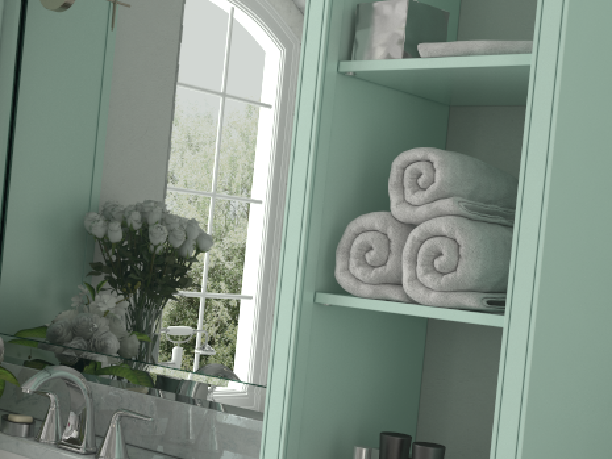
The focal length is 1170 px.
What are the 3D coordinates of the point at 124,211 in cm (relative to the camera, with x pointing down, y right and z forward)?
(-5, -47, 297)

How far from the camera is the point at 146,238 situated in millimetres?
2915

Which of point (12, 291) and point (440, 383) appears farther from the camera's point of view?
point (12, 291)

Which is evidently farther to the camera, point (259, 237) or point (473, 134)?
point (259, 237)

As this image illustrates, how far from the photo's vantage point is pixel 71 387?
8.92 feet

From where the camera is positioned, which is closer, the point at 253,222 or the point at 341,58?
the point at 341,58

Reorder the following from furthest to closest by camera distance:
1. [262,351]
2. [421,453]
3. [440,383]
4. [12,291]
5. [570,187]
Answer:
1. [12,291]
2. [262,351]
3. [440,383]
4. [421,453]
5. [570,187]

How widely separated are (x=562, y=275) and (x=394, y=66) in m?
0.47

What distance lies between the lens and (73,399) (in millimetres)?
2737

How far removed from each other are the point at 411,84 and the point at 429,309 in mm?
463

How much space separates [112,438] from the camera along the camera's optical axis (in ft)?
8.70

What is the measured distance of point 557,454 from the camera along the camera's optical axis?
189 cm

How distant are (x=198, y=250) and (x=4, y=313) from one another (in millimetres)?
754

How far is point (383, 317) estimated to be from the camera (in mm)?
2286

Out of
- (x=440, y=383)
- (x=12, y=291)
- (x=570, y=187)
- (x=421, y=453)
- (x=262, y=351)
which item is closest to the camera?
(x=570, y=187)

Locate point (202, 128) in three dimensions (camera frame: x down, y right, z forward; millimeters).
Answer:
(-246, -253, 2832)

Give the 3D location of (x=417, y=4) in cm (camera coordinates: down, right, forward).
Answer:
(-39, 19, 206)

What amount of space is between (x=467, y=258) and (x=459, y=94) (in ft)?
1.44

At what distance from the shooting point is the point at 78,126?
3.11m

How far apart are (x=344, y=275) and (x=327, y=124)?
0.89 ft

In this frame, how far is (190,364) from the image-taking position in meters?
2.79

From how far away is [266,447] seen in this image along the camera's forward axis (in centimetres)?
208

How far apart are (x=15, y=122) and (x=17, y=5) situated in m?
0.33
